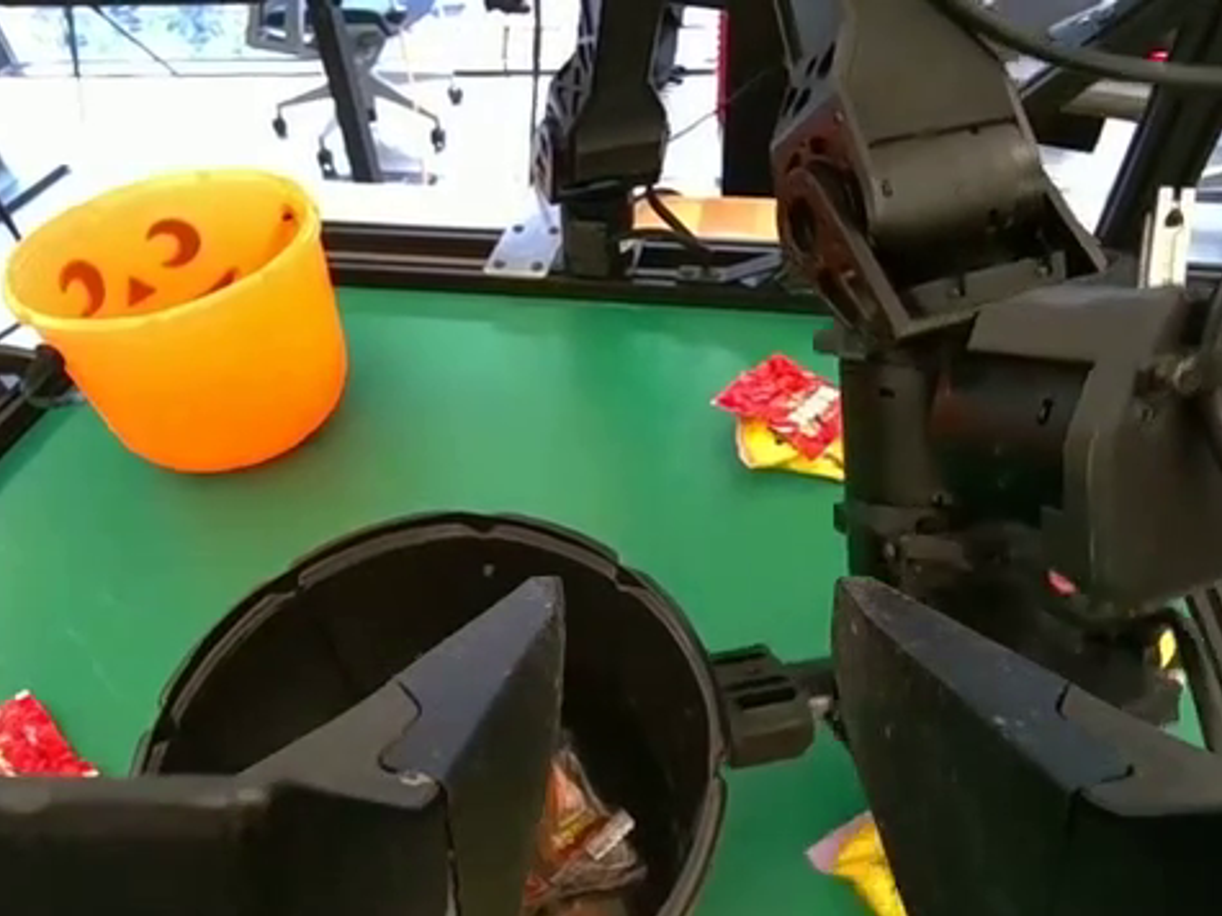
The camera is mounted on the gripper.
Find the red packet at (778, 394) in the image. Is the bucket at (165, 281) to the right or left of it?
Left
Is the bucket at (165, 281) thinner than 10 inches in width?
Yes
